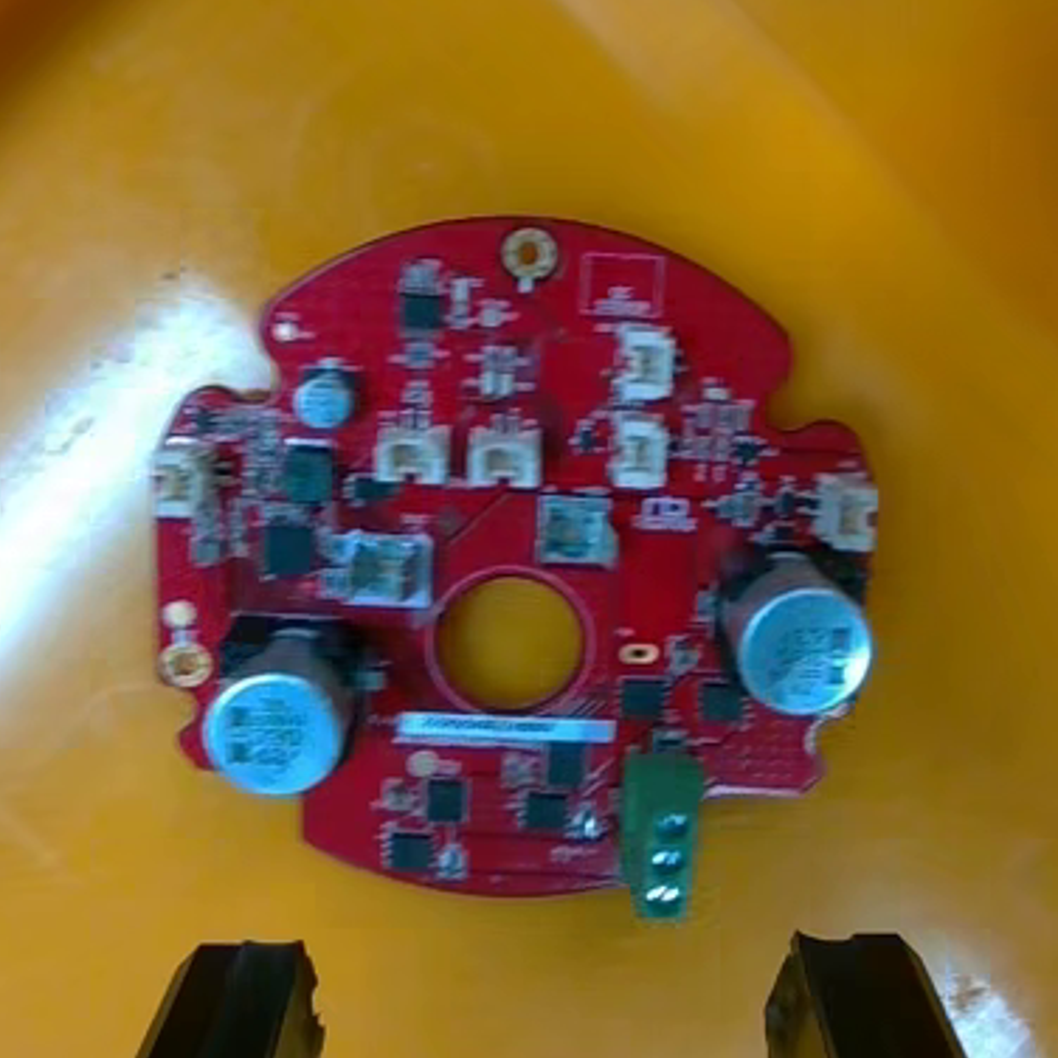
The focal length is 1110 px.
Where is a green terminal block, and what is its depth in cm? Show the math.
Location: (657, 834)
Endpoints: (645, 918), (668, 742)
Size in pixels = √((668 − 645)² + (918 − 742)²) = 177 px
Actual size ≈ 2.2 cm
Distance = focal length × actual size / size in pixels = 1110 × 2.2 / 177 = 13.8 cm
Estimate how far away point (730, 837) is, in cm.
15.4
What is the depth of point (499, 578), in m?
0.140
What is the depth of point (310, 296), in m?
0.133
